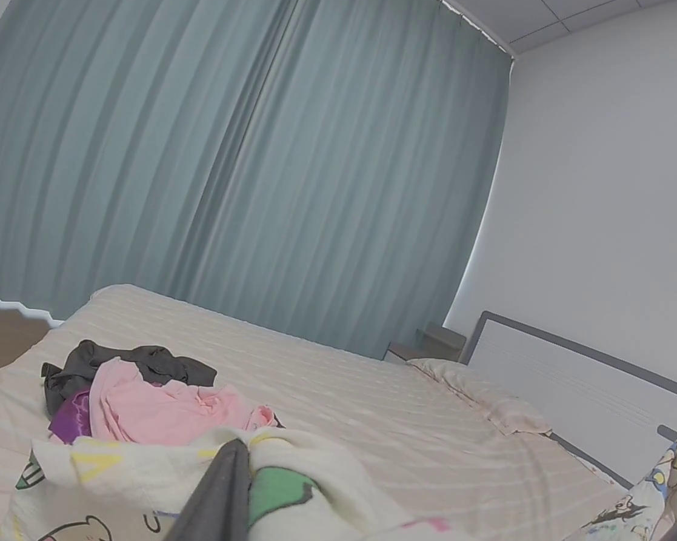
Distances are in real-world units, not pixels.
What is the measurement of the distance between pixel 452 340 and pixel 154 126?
7.069 feet

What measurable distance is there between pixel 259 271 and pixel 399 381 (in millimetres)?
880

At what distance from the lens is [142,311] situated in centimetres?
90.6

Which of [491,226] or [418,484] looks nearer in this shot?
[418,484]

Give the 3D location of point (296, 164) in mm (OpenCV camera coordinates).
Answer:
(-209, -565, 1626)

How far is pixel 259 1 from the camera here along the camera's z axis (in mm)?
1410

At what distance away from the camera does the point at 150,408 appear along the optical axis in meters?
0.334

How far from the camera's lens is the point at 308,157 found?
1.649 m

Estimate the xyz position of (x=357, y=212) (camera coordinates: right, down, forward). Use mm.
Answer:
(115, -325, 1810)

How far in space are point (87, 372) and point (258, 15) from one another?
6.258 feet

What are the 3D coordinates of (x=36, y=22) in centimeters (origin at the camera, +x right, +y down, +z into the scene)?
(-150.0, -141.7, 89.8)

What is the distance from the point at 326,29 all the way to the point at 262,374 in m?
1.862

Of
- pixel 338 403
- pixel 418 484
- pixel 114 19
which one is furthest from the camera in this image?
pixel 114 19

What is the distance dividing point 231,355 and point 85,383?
56.6 cm

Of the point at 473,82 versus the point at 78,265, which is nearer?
the point at 78,265

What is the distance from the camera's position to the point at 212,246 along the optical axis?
149.0cm

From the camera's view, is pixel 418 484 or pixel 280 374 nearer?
pixel 418 484

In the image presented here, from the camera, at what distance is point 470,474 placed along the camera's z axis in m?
0.702

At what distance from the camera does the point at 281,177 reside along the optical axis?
1604mm

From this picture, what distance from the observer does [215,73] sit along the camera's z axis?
1383 millimetres

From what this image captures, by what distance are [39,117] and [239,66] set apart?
1097mm

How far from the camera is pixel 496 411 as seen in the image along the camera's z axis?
4.071 ft

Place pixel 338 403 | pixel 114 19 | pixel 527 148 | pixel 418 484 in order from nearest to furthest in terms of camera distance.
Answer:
1. pixel 418 484
2. pixel 338 403
3. pixel 114 19
4. pixel 527 148
